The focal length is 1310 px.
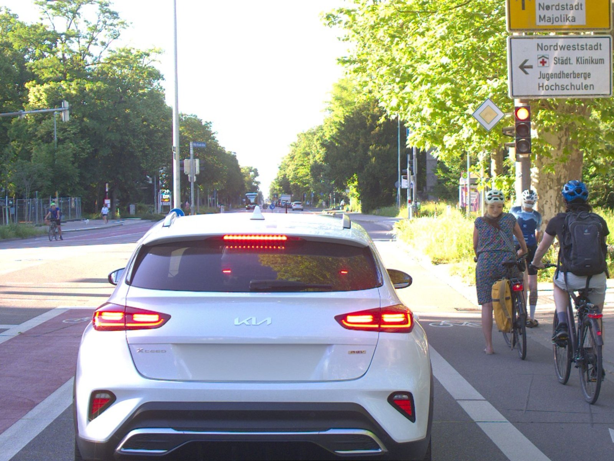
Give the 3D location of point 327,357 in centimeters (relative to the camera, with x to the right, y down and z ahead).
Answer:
(9, 59, 616)

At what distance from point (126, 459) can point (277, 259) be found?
1.19m

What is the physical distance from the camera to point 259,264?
6.40m

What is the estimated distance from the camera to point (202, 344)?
6.12 metres

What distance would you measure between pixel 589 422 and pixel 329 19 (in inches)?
691

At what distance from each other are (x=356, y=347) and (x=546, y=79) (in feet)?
54.8

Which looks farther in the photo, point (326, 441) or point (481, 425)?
point (481, 425)

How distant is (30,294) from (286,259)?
52.8 ft

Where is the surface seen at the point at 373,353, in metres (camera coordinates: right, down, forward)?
(0.32, 0.57, 6.19)

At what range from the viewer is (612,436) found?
29.6 feet

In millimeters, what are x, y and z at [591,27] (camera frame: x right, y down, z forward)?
(4813, -3413, 22211)

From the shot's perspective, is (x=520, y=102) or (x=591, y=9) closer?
(x=591, y=9)

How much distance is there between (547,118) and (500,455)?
15400 millimetres

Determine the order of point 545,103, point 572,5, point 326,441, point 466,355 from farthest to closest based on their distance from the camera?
point 545,103 > point 572,5 > point 466,355 > point 326,441

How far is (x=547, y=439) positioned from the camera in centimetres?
889

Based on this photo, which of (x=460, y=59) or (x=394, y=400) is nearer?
(x=394, y=400)

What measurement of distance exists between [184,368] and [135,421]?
1.21 ft

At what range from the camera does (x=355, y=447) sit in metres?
6.07

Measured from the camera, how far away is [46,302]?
66.8 feet

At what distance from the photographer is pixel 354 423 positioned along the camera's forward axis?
6.05 meters

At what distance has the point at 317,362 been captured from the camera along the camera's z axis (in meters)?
6.04

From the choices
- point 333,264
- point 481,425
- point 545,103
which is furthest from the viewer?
point 545,103

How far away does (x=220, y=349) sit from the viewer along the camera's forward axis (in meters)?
6.10
